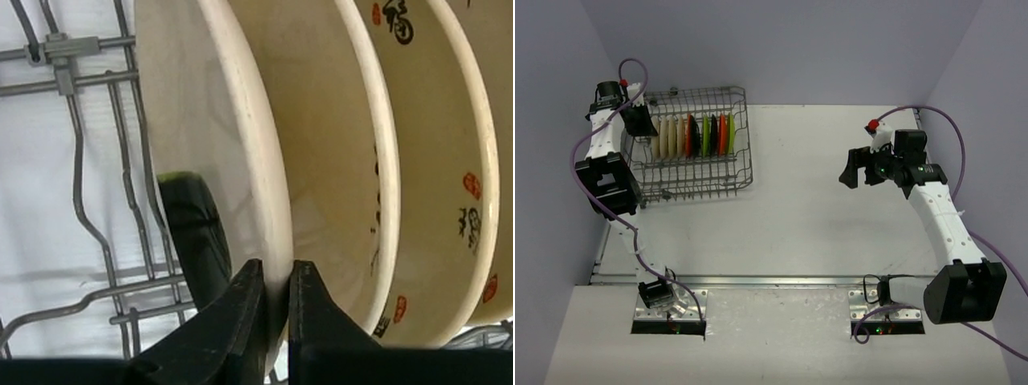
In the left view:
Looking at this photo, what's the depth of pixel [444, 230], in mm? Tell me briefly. Along the camera's viewing axis, pixel [444, 230] is 146 mm out.
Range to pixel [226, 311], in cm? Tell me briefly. Pixel [226, 311] appears at a camera distance of 10.3 cm.
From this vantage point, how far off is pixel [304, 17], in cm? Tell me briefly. The camera is separated from pixel [304, 17] by 16.0 cm.
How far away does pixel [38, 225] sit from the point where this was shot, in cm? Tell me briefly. The z-distance from the camera to pixel [38, 225] is 24.9 cm.
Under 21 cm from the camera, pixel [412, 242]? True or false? True
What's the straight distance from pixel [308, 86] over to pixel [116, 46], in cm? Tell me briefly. The estimated distance from pixel [116, 46] to pixel [308, 86] is 10.9 cm.
